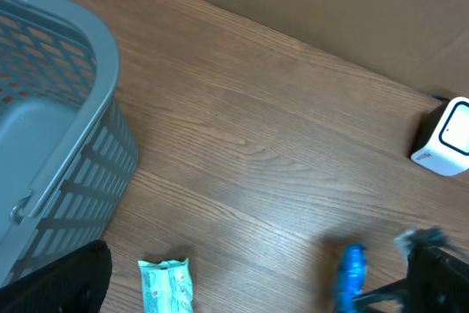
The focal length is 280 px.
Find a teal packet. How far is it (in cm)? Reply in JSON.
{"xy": [164, 276], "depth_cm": 41.1}
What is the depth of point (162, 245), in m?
0.453
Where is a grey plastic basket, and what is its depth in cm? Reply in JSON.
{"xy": [58, 152], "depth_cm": 21.4}
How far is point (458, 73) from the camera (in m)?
0.533
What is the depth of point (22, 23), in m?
0.279
